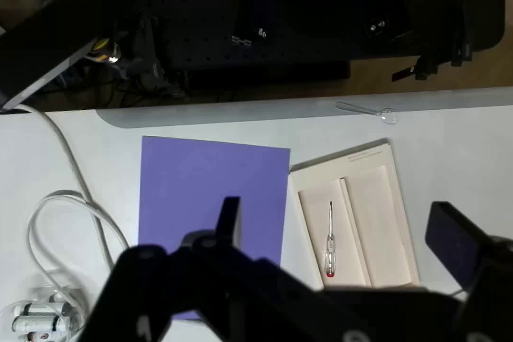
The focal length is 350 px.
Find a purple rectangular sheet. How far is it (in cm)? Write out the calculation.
Position in the image: (196, 171)
Endpoints: (140, 192), (285, 206)
Size in pixels = √((285 - 140)² + (206 - 192)²) = 146 px
Physical size ≈ 25.9 cm
Depth = focal length · physical size / size in pixels = 350 · 25.9 / 146 = 62.1 cm
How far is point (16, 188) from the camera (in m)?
0.593
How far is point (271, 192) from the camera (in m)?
0.633
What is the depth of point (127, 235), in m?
0.621
